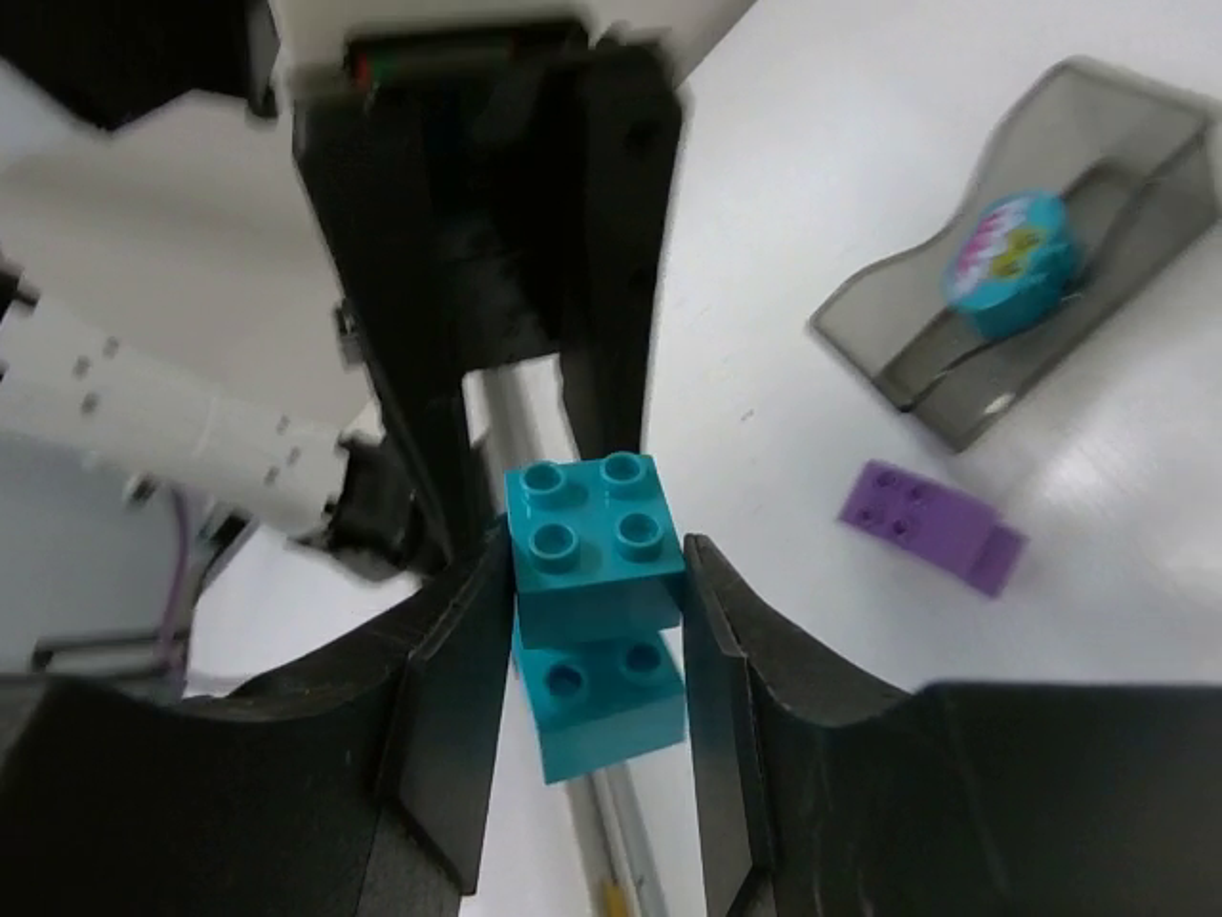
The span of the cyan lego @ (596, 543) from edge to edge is thirty-one millimetres.
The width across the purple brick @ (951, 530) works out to twenty-nine millimetres.
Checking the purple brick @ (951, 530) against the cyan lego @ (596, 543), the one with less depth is the cyan lego.
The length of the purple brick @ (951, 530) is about seventy-seven millimetres.
